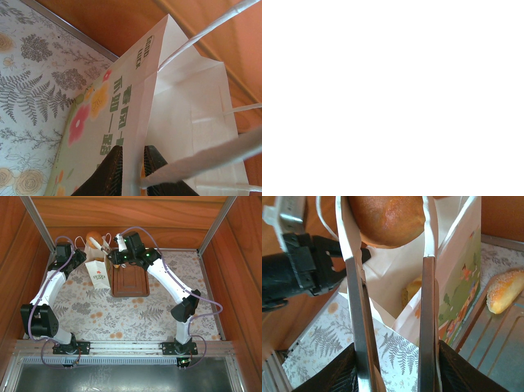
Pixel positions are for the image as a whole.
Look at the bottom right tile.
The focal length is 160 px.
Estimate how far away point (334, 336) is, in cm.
52.7
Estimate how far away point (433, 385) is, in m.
0.074
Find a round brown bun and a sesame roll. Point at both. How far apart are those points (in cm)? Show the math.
Round brown bun: pixel (384, 216), depth ≈ 12.2 cm
Sesame roll: pixel (505, 294), depth ≈ 32.6 cm
Offset across the image ≈ 24.5 cm
Depth offset = 32.6 - 12.2 = 20.4 cm
Distance = sqrt(offset across the image^2 + depth offset^2) = sqrt(24.5^2 + 20.4^2) = 31.9 cm
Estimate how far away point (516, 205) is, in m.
0.373
